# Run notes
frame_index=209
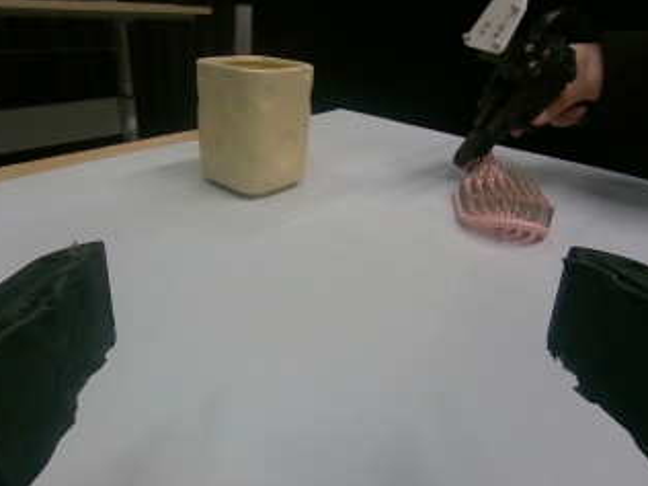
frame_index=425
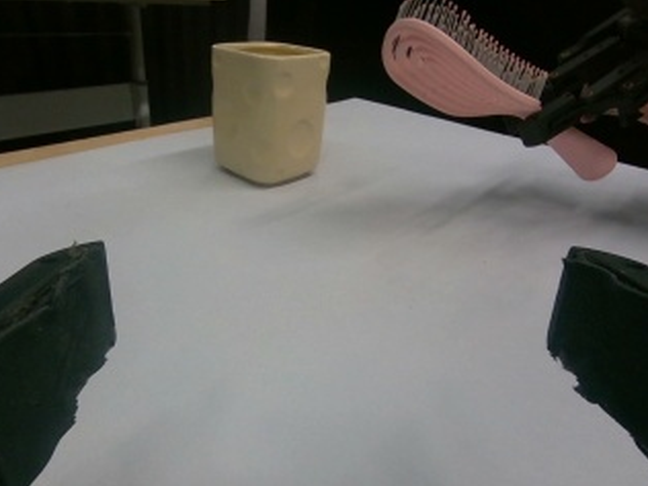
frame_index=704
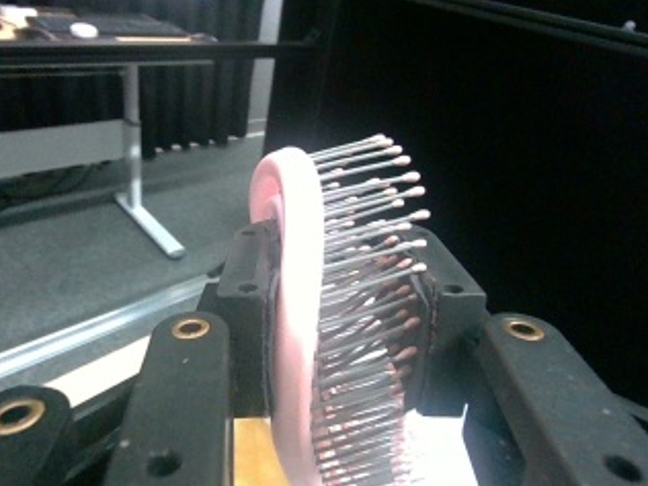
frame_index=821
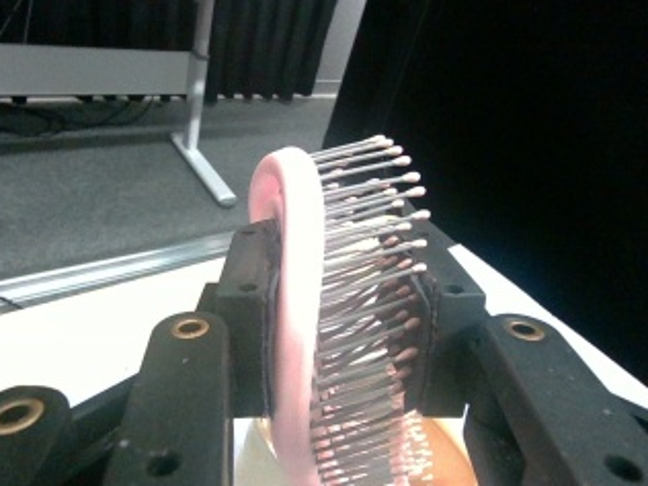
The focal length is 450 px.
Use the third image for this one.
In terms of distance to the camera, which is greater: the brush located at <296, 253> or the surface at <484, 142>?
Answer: the surface at <484, 142>
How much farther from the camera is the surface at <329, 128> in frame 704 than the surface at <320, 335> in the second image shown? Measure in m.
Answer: 1.240 meters
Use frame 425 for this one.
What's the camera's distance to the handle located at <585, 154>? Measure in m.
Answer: 0.366 meters
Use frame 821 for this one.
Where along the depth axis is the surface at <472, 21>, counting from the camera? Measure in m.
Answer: 1.200 meters
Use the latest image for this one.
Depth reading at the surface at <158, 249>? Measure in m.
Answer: 1.293 meters
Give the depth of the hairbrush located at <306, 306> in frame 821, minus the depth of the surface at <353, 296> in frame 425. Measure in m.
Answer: -0.193 meters
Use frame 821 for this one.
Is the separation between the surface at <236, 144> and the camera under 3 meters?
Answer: yes
